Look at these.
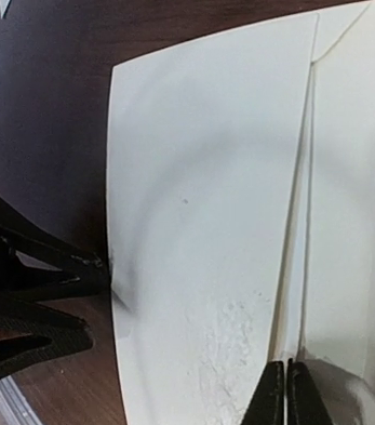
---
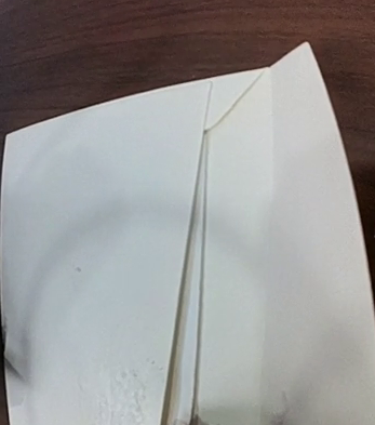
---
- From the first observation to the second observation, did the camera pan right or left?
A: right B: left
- A
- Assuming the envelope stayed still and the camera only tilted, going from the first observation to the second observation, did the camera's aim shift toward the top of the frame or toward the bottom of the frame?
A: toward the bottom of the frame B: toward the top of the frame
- B
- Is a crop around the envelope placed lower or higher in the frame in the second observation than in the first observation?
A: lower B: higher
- A
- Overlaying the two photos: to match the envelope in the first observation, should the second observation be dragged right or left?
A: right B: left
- A
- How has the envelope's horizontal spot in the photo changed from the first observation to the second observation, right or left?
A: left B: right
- A
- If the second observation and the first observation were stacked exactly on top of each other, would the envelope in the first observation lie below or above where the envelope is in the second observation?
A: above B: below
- A
